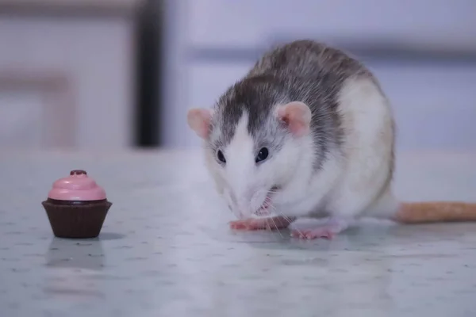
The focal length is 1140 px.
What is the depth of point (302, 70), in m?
0.602
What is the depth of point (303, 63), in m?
0.607
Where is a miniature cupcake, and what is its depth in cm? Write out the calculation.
Location: (76, 206)
Edges: (75, 170), (77, 238)
Span in pixels = sqrt((77 - 75)^2 + (238 - 170)^2) = 68 px
Actual span ≈ 3.3 cm
Distance from the camera = focal length * actual span / span in pixels = 1140 * 3.3 / 68 = 55.3 cm
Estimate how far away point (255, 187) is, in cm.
56.2
